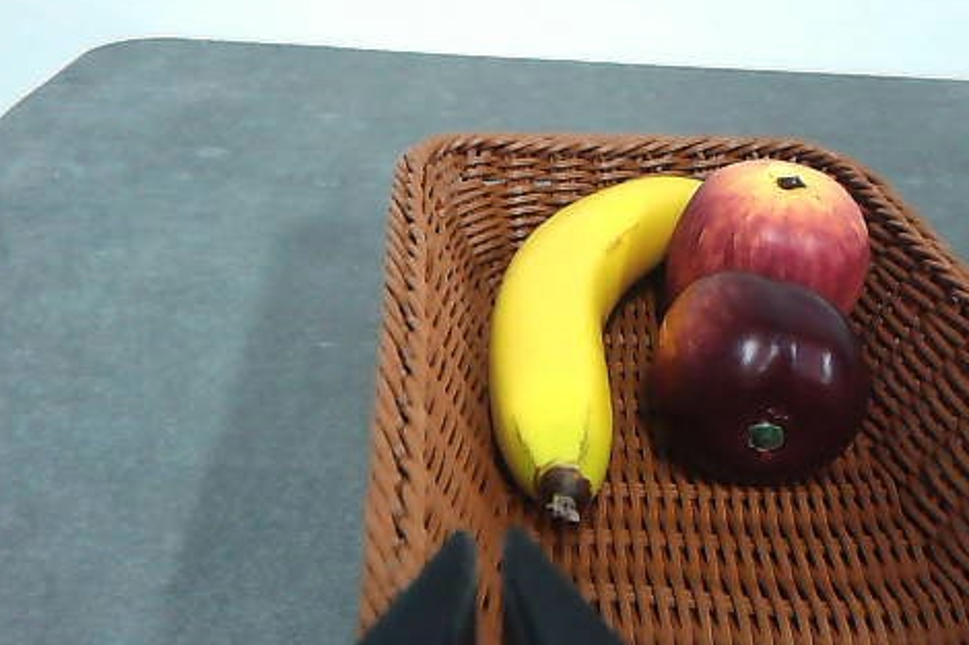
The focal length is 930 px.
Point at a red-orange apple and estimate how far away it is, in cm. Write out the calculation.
Position in the image: (774, 219)
Edges: (674, 229), (867, 238)
Size in pixels = √((867 - 674)² + (238 - 229)²) = 193 px
Actual size ≈ 6.7 cm
Distance from the camera = focal length · actual size / size in pixels = 930 · 6.7 / 193 = 32.3 cm
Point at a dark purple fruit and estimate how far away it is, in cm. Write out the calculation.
Position in the image: (759, 374)
Edges: (654, 358), (866, 403)
Size in pixels = √((866 - 654)² + (403 - 358)²) = 217 px
Actual size ≈ 6.3 cm
Distance from the camera = focal length · actual size / size in pixels = 930 · 6.3 / 217 = 27.0 cm
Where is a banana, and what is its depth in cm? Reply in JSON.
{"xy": [567, 275], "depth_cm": 32.8}
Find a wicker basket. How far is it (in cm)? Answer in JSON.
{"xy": [908, 621], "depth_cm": 25.9}
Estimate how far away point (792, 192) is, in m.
0.330
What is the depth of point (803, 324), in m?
0.279
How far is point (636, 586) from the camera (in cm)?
26.6
